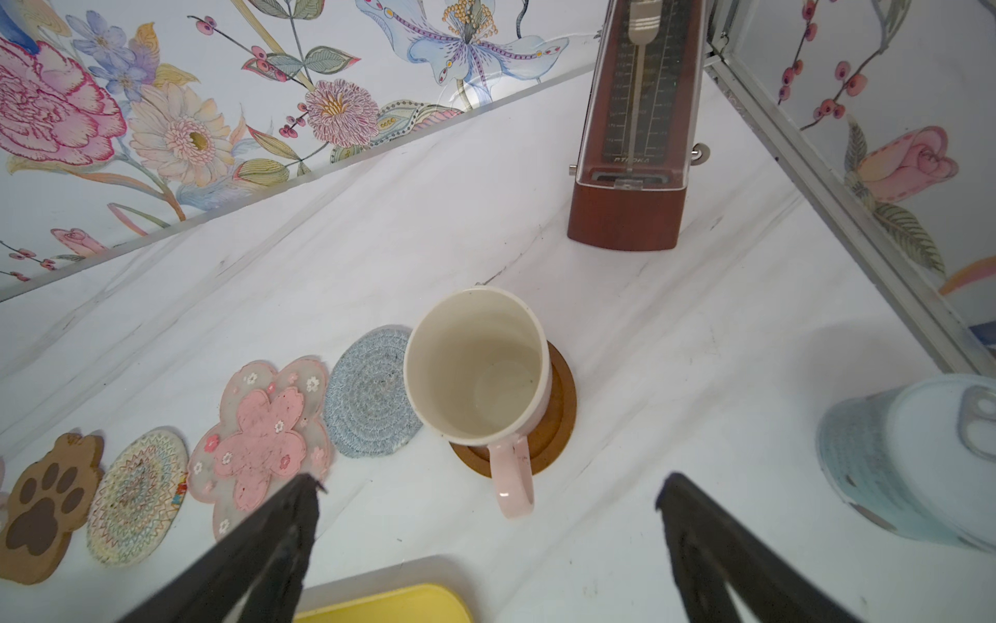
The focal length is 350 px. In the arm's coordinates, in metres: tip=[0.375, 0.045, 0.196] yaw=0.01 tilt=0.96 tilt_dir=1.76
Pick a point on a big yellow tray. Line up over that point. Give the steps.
Big yellow tray: at (423, 602)
Spot straight below the gripper: (525, 489)
Error right in the picture ≈ -0.087 m
Error up in the picture ≈ -0.065 m
Picture right, in the arm's axes = (cos(yaw), sin(yaw)) = (cos(0.01), sin(0.01)) = (1.000, 0.010)
Picture up, in the arm's axes = (-sin(yaw), cos(yaw)) = (-0.010, 1.000)
Move = error right × picture right + error up × picture up = -0.087 × (1.000, 0.010) + (-0.065) × (-0.010, 1.000) = (-0.086, -0.066) m
New position = tip + move = (0.375, 0.045) + (-0.086, -0.066) = (0.289, -0.021) m
Length of the move = √((-0.086)² + (-0.066)²) = 0.108 m
Already lined up (within 0.02 m)? 0.108 ≥ 0.02, so no
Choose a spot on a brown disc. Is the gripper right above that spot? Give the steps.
Brown disc: at (551, 433)
Spot straight below the gripper: (525, 489)
Error right in the picture ≈ 0.010 m
Error up in the picture ≈ 0.033 m
Picture right, in the arm's axes = (cos(yaw), sin(yaw)) = (cos(0.01), sin(0.01)) = (1.000, 0.010)
Picture up, in the arm's axes = (-sin(yaw), cos(yaw)) = (-0.010, 1.000)
Move = error right × picture right + error up × picture up = 0.010 × (1.000, 0.010) + 0.033 × (-0.010, 1.000) = (0.010, 0.033) m
New position = tip + move = (0.375, 0.045) + (0.010, 0.033) = (0.385, 0.078) m
Length of the move = √(0.010² + 0.033²) = 0.034 m
Lined up (within 0.02 m)? 0.034 ≥ 0.02, so no
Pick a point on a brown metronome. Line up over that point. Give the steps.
Brown metronome: at (631, 172)
Spot straight below the gripper: (525, 489)
Error right in the picture ≈ 0.088 m
Error up in the picture ≈ 0.194 m
Picture right, in the arm's axes = (cos(yaw), sin(yaw)) = (cos(0.01), sin(0.01)) = (1.000, 0.010)
Picture up, in the arm's axes = (-sin(yaw), cos(yaw)) = (-0.010, 1.000)
Move = error right × picture right + error up × picture up = 0.088 × (1.000, 0.010) + 0.194 × (-0.010, 1.000) = (0.086, 0.195) m
New position = tip + move = (0.375, 0.045) + (0.086, 0.195) = (0.461, 0.240) m
Length of the move = √(0.086² + 0.195²) = 0.213 m
Already lined up (within 0.02 m)? 0.213 ≥ 0.02, so no
